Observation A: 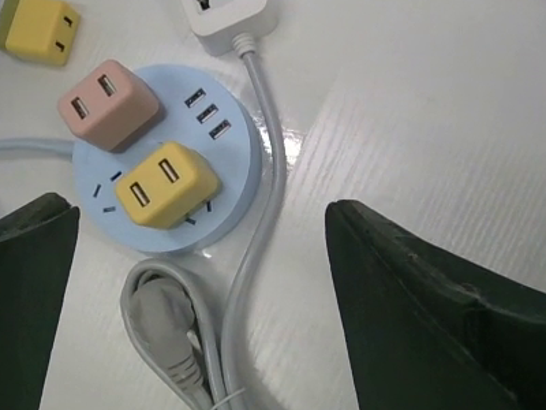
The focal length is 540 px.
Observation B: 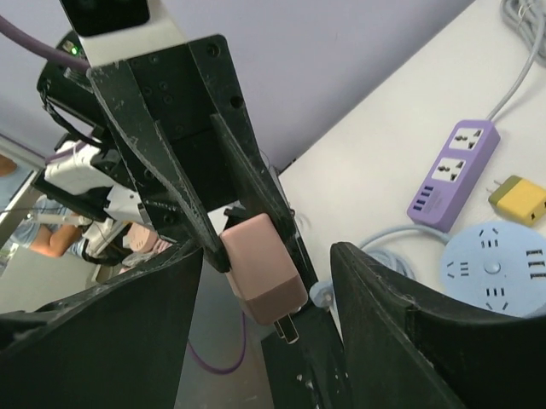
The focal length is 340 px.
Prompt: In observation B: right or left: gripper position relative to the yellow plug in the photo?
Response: left

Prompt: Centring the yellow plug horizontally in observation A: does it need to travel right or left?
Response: right

